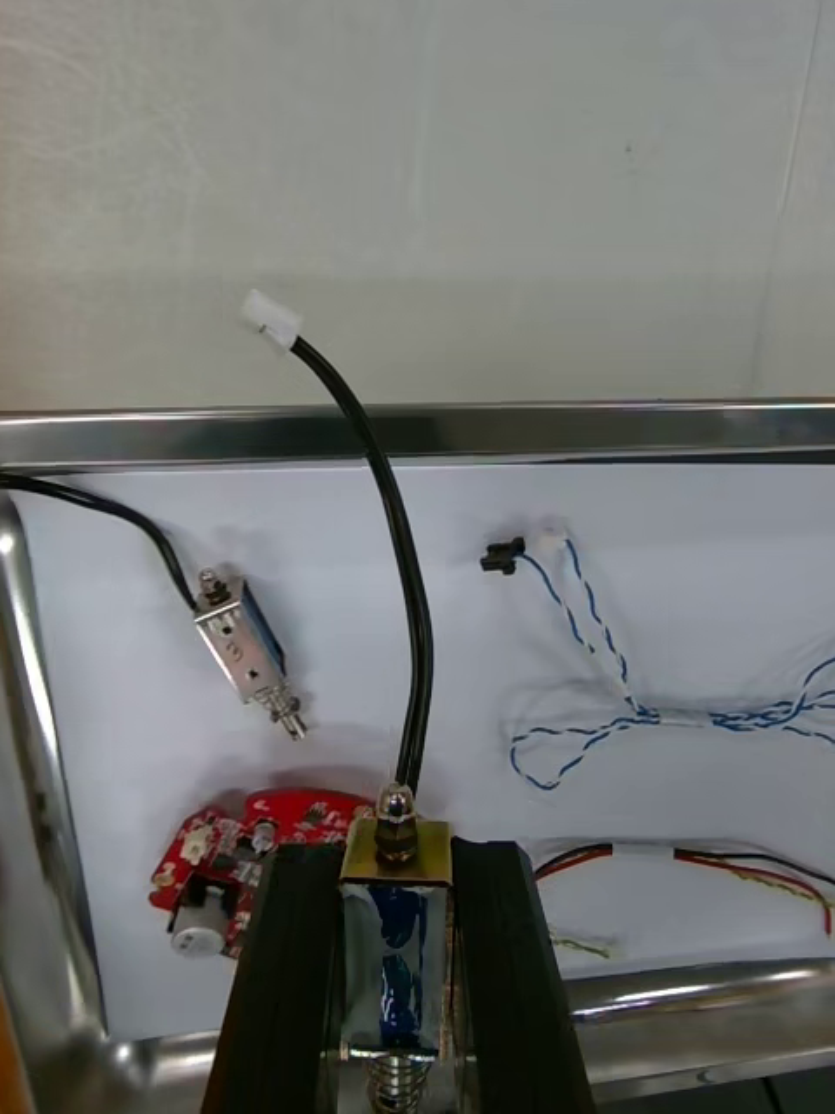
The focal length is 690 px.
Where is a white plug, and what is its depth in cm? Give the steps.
Pixel: (286, 326)
Endpoints: (246, 299), (299, 337)
Apparent size = sqrt((299 - 246)^2 + (337 - 299)^2) = 65 px
True size: about 1.5 cm
Distance from the camera = focal length * true size / apparent size = 690 * 1.5 / 65 = 15.9 cm
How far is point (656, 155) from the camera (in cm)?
16.9
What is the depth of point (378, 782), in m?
0.22
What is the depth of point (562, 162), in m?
0.17
